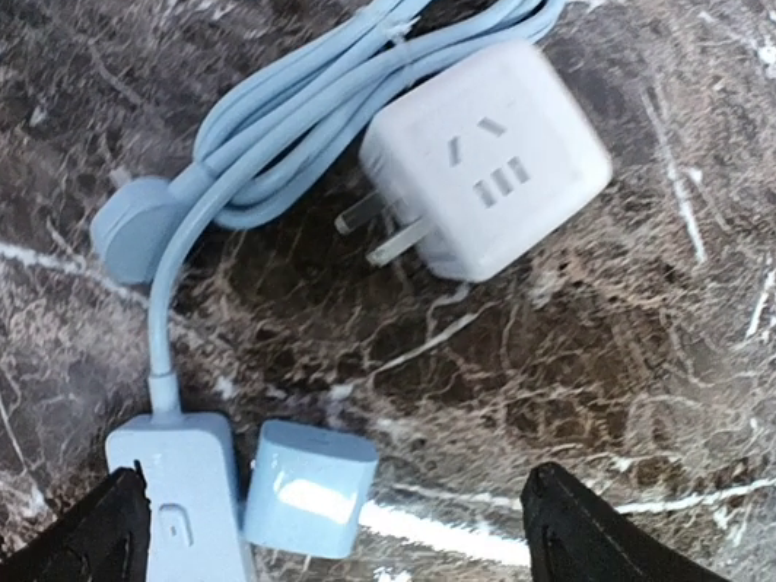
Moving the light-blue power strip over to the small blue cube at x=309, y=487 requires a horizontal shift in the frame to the right.
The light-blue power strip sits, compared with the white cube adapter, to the left in the photo.
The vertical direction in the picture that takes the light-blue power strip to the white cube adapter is up.
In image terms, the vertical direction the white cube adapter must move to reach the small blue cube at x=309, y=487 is down.
